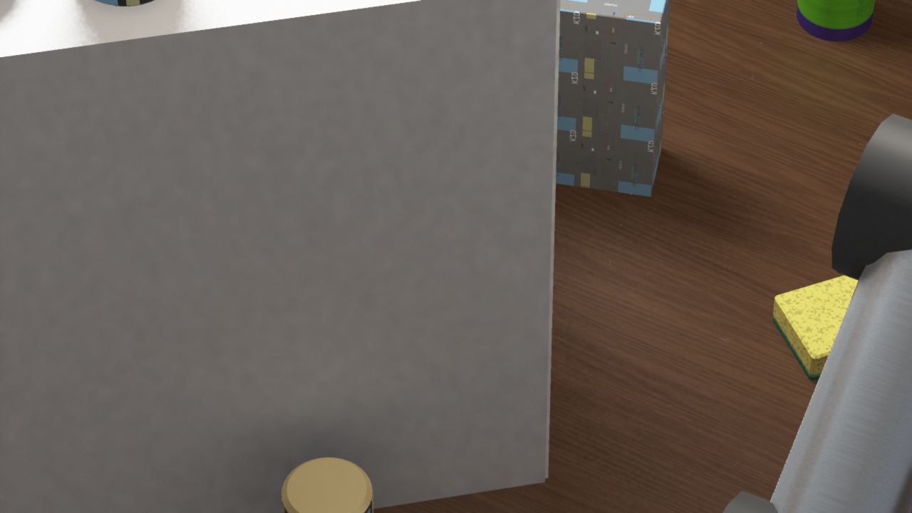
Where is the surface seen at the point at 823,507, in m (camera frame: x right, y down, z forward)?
(0.211, 0.144, 1.757)

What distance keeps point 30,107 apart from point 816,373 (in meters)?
0.74

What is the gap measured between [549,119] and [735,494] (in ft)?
1.38

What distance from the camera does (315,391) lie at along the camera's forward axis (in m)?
2.24

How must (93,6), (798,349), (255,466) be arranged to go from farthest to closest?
(798,349) > (255,466) > (93,6)

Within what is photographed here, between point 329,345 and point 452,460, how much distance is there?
0.577 feet

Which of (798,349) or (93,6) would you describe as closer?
(93,6)

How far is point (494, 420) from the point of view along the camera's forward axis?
2307mm

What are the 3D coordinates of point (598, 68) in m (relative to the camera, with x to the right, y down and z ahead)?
(0.116, -0.153, 2.491)

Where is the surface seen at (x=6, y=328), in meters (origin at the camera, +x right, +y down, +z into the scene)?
(-0.313, 0.050, 2.132)

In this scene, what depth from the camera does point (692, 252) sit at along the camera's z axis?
254.1 cm

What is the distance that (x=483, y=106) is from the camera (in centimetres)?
206.8

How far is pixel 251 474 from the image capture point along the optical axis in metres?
2.30

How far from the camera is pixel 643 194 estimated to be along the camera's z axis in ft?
8.48

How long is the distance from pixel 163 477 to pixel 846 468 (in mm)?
684

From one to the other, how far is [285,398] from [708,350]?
0.40 m

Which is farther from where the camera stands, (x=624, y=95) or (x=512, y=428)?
(x=624, y=95)

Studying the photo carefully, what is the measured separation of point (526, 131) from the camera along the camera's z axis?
209.3 centimetres

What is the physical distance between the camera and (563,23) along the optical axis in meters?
2.46

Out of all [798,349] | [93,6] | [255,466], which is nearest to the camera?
[93,6]

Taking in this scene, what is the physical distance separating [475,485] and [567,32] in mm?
381

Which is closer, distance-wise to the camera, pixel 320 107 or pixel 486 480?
pixel 320 107

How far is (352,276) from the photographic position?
2.16 meters
